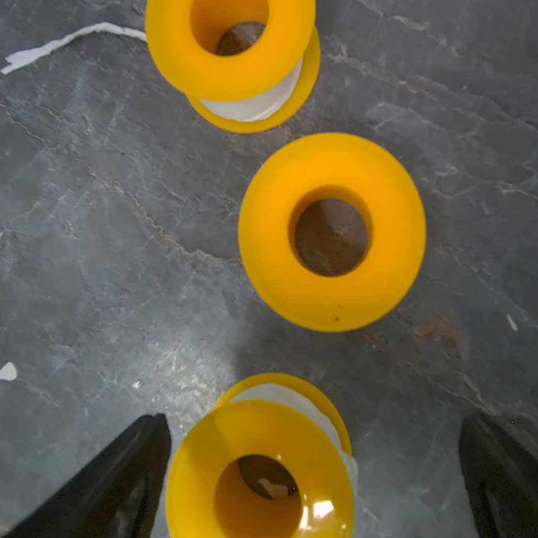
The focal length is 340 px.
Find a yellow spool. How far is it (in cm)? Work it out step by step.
Location: (328, 167)
Opposite edges: (238, 232), (425, 232)
Size in pixels = 425 - 238 = 187 px
Real size: about 5.8 cm
Depth = focal length * real size / size in pixels = 340 * 5.8 / 187 = 10.5 cm
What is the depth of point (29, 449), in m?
0.134
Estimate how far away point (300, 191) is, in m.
0.106
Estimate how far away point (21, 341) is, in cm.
13.7
